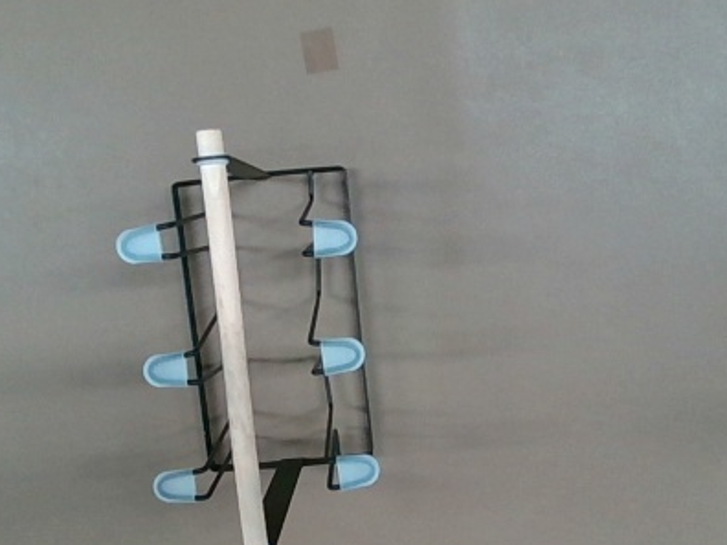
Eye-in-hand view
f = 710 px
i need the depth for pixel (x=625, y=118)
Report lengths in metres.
The camera sees pixel (x=625, y=118) at a depth of 0.54 metres.
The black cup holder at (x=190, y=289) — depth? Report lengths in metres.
Along the camera's viewing axis, the black cup holder at (x=190, y=289) is 0.55 metres out.
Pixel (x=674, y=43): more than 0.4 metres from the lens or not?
yes
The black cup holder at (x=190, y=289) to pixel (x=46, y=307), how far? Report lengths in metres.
The direct distance between the black cup holder at (x=190, y=289) and pixel (x=46, y=307) works out to 0.12 metres.
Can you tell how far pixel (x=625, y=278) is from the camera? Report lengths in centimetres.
From the viewpoint of this photo, pixel (x=625, y=278) is 55 centimetres away.
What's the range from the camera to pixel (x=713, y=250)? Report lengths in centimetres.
The z-distance from the camera to pixel (x=713, y=250) is 55 centimetres.
